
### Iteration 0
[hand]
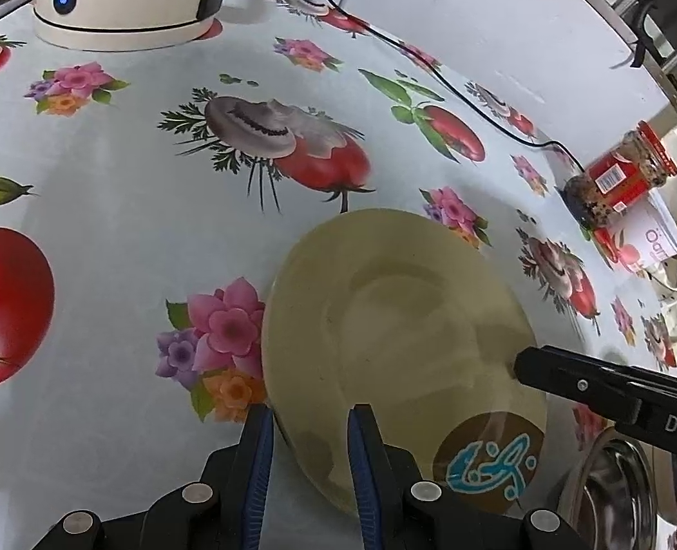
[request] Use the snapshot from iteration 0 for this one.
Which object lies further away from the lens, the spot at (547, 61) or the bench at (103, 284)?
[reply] the spot at (547, 61)

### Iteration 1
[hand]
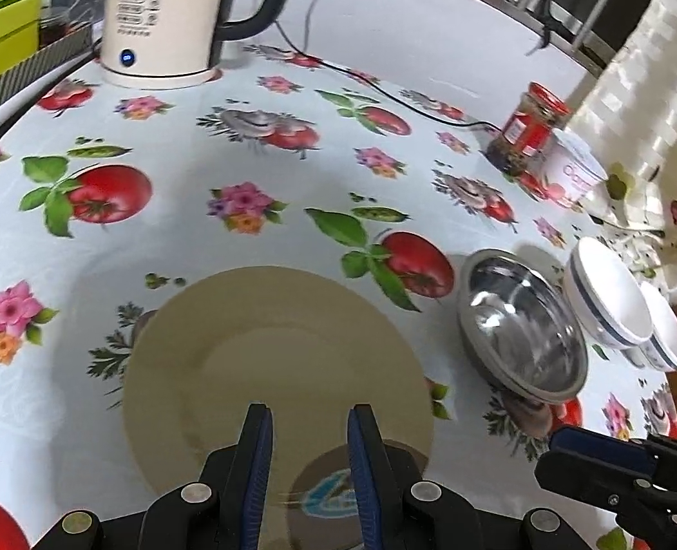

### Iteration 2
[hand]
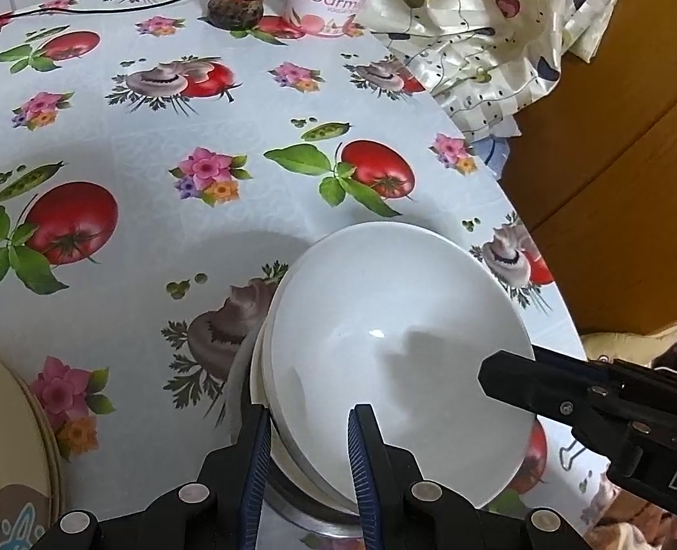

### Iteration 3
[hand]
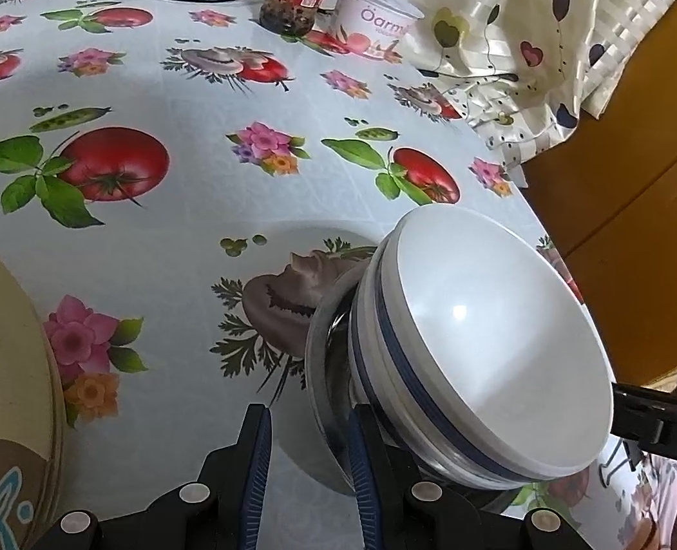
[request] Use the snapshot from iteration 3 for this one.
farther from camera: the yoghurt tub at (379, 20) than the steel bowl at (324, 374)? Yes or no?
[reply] yes
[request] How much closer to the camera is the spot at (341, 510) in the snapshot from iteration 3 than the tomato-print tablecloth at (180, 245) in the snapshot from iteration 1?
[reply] 9.6 centimetres
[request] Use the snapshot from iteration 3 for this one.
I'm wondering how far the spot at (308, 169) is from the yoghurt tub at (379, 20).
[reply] 28.8 centimetres
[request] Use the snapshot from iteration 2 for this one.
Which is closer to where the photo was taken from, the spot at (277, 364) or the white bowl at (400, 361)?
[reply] the spot at (277, 364)
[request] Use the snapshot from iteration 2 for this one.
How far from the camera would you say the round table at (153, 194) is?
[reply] 24.6 centimetres
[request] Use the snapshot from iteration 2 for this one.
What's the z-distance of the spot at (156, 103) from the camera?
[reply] 28.8 centimetres
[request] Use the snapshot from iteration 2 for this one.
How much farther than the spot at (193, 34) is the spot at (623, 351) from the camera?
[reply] 40.7 centimetres
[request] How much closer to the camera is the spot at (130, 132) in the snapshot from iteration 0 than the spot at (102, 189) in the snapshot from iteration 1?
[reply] 8.2 centimetres
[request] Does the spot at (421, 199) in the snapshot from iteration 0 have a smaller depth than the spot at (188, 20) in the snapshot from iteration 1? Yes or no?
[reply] yes
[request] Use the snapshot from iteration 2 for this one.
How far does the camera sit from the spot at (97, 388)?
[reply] 17.8 centimetres
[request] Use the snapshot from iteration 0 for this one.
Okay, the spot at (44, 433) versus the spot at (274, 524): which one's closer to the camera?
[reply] the spot at (44, 433)
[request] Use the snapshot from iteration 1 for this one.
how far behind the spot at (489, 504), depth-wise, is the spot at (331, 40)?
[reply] 42.2 centimetres
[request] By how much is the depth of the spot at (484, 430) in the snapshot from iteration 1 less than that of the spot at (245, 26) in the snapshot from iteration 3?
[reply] 14.6 centimetres
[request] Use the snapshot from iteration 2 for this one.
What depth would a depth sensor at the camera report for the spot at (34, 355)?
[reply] 17.1 centimetres
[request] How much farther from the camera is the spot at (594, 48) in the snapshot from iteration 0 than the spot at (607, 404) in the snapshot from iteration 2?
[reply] 32.3 centimetres
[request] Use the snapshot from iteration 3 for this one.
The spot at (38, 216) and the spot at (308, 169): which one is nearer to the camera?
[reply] the spot at (38, 216)
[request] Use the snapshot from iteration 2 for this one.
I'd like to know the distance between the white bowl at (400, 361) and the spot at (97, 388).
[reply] 16.0 centimetres
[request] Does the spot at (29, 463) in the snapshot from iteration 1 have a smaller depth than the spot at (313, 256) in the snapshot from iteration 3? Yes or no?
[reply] yes
